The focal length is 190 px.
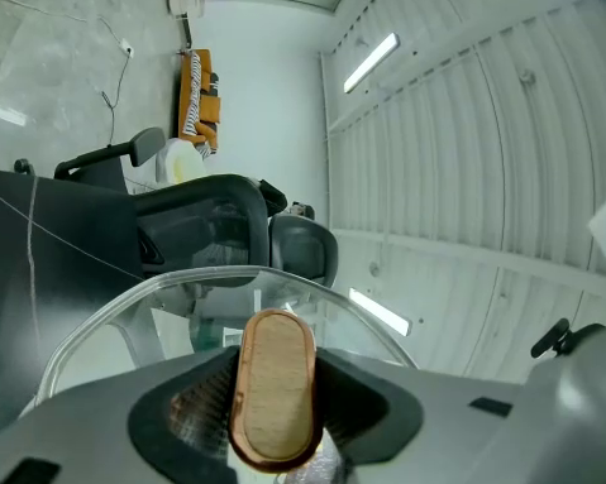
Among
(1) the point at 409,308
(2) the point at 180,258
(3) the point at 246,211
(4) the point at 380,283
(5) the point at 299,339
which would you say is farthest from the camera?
(4) the point at 380,283

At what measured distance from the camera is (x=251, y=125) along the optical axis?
303.2 cm

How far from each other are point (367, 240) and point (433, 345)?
5.552 ft

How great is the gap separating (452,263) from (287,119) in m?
3.411

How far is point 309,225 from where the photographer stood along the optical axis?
1.459 feet

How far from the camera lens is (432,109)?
1700 millimetres

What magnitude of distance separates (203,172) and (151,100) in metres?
1.128

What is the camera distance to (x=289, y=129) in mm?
3297

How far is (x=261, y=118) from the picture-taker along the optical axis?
121.17 inches

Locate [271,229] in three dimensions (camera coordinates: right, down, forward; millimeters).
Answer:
(-62, -25, 371)

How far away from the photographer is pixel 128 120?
1097 millimetres

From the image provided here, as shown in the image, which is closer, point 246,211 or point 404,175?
point 246,211

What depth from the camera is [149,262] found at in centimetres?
40.9

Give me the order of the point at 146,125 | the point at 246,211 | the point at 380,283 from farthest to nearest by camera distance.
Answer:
1. the point at 380,283
2. the point at 146,125
3. the point at 246,211

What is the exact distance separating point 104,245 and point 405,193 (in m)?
2.638

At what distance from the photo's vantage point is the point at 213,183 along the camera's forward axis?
29.9 cm

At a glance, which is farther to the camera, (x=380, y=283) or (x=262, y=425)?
(x=380, y=283)

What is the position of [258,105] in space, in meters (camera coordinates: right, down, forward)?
(-0.730, -2.496, 3.020)

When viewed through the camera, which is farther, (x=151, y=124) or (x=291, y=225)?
(x=151, y=124)

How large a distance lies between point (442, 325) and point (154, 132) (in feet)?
8.589

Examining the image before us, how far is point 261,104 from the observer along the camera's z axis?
3.035 m

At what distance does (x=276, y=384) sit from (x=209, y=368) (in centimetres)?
3.5

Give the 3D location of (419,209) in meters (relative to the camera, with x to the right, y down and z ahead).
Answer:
(1.337, -0.384, 2.064)
